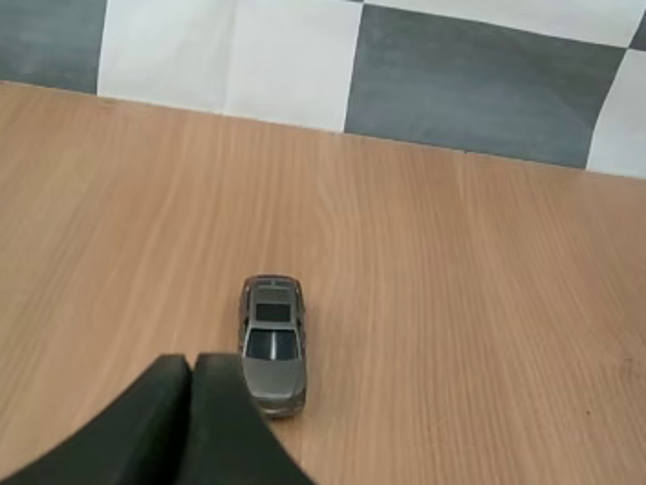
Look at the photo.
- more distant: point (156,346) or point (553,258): Point (553,258).
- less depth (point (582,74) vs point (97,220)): Point (97,220).
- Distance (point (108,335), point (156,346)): 0.020 m.
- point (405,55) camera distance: 0.435 m.
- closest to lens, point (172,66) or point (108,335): Point (108,335).
